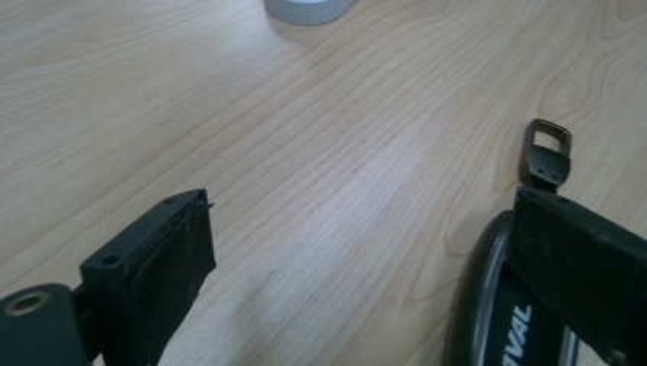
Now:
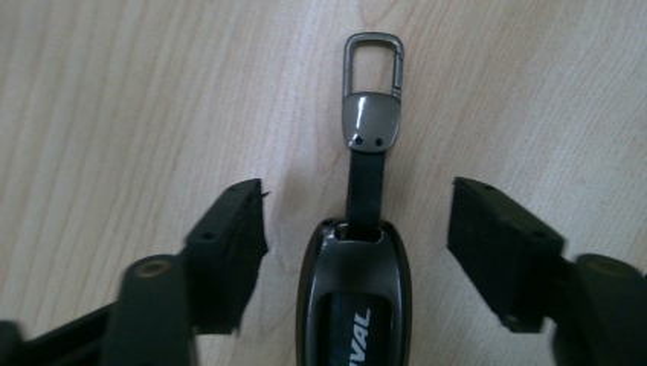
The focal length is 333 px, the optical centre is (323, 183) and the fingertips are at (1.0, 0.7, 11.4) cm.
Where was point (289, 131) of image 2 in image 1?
[476, 157]
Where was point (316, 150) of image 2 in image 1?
[494, 174]
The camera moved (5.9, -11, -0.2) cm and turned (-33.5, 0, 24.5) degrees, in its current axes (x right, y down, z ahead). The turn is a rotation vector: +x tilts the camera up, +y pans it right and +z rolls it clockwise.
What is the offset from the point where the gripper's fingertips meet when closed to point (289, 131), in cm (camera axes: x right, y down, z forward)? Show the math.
Same point in image 1: (476, 157)
Lens distortion: small
Without the rotation = (476, 157) rotated by (33.5, 0, -24.5) degrees = (444, -165)
Disparity in y = -165 - 131 = -296 px
Pixels from centre = -165 - 183 = -348 px
Depth = (focal length * move down - pixels from centre * move ahead) / disparity = (333 * (-11) - (-348) * (-0.2)) / (-296) = (-3663 - 69.6) / (-296) = -3732.6 / (-296) = 12.6 cm
Right of the camera = (x - centre x) * depth / focal length = (289 - 323) * 12.6 / 333 = -1.3 cm
Down from the camera = (y - centre y) * depth / focal length = (131 - 183) * 12.6 / 333 = -2.0 cm
Offset = (right, down, depth) - fingertips = (-1.3, -2.0, 12.6) - (1.0, 0.7, 11.4) = (-2.3, -2.7, 1.2) cm
Is that point where the fingertips would close? no
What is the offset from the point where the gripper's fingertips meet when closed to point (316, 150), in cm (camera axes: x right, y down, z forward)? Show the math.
Same point in image 1: (494, 174)
Lens distortion: small
Without the rotation = (494, 174) rotated by (33.5, 0, -24.5) degrees = (471, -148)
Disparity in y = -148 - 150 = -298 px
Pixels from centre = -148 - 183 = -331 px
Depth = (focal length * move down - pixels from centre * move ahead) / disparity = (333 * (-11) - (-331) * (-0.2)) / (-298) = (-3663 - 66.2) / (-298) = -3729.2 / (-298) = 12.5 cm
Right of the camera = (x - centre x) * depth / focal length = (316 - 323) * 12.5 / 333 = -0.3 cm
Down from the camera = (y - centre y) * depth / focal length = (150 - 183) * 12.5 / 333 = -1.2 cm
Offset = (right, down, depth) - fingertips = (-0.3, -1.2, 12.5) - (1.0, 0.7, 11.4) = (-1.3, -1.9, 1.1) cm
Is that point where the fingertips would close? no
